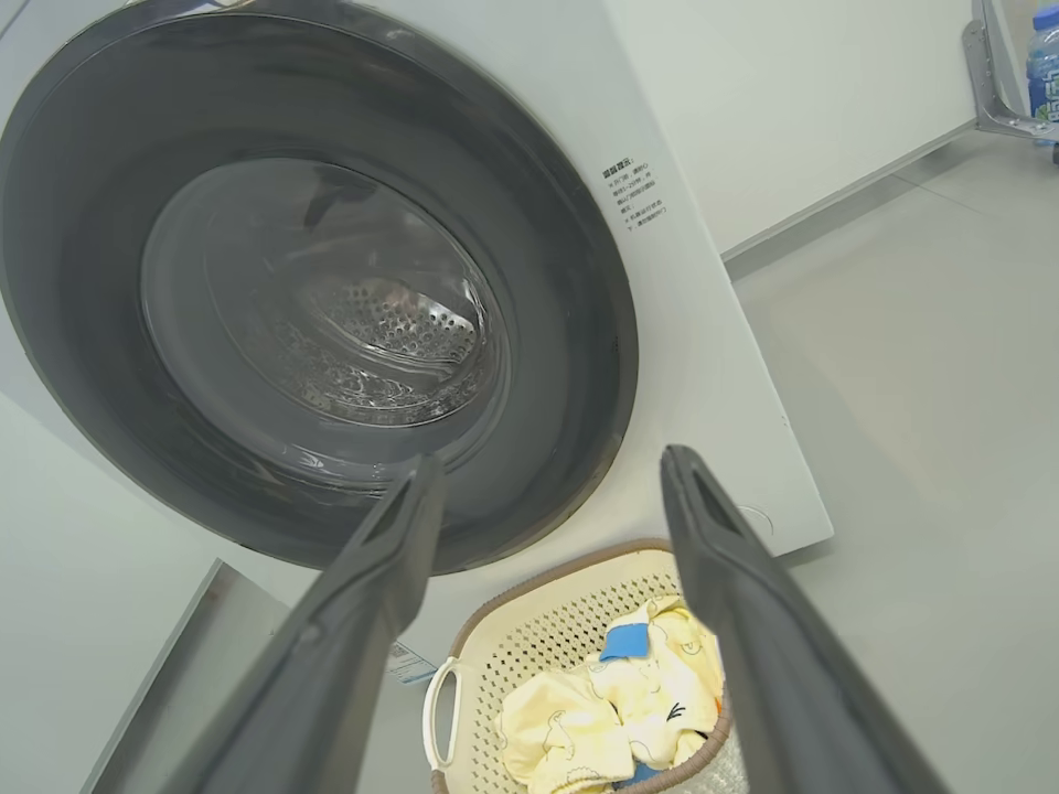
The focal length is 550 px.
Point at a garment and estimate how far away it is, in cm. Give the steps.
Location: (563, 740)
Endpoints: (500, 742), (621, 725)
Size in pixels = sqrt((621 - 500)^2 + (742 - 725)^2) = 122 px
True size ≈ 12.0 cm
Distance from the camera = focal length * true size / size in pixels = 550 * 12.0 / 122 = 54.1 cm
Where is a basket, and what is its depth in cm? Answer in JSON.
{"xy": [534, 632], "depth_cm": 59.6}
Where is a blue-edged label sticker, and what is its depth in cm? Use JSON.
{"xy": [627, 641], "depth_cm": 54.7}
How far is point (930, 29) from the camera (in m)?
0.847
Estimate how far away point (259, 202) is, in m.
0.387
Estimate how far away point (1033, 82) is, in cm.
84.8
